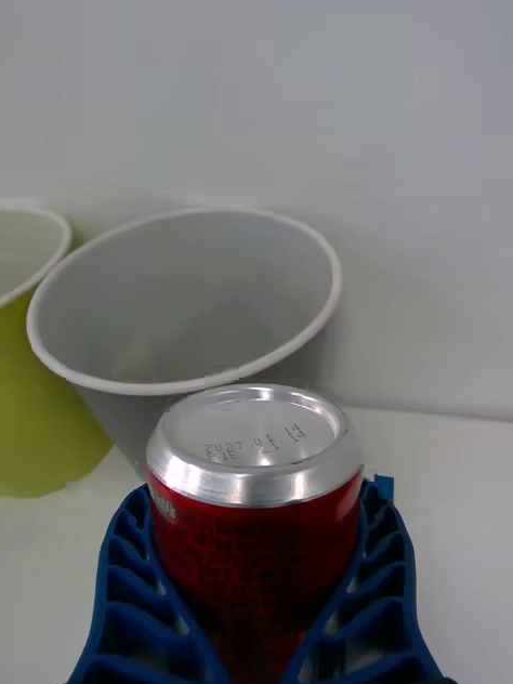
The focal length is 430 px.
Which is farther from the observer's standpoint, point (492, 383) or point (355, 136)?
point (492, 383)

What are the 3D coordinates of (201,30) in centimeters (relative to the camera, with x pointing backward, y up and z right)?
(-27.2, 20.0, -3.5)

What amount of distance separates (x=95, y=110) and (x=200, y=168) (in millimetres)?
89

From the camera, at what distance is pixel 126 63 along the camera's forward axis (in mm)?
294

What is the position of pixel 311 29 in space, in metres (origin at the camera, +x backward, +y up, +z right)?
(-0.260, 0.191, 0.033)

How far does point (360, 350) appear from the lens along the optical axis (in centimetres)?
43.5

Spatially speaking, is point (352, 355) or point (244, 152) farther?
point (352, 355)

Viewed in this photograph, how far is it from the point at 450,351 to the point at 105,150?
35.8cm

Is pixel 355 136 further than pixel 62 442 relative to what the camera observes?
No

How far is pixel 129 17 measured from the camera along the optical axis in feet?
0.90

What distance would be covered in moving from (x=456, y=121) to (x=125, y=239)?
0.842 feet

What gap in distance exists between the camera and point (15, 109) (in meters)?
0.33

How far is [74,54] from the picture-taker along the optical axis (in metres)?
0.30

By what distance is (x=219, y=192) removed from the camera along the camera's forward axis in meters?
0.35

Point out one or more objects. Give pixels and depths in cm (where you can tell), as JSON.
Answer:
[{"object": "gray bin", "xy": [192, 321], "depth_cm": 42.0}, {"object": "can", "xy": [254, 504]}]

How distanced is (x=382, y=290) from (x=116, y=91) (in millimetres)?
265

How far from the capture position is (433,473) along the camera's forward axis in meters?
0.41

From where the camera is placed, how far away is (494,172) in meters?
0.29
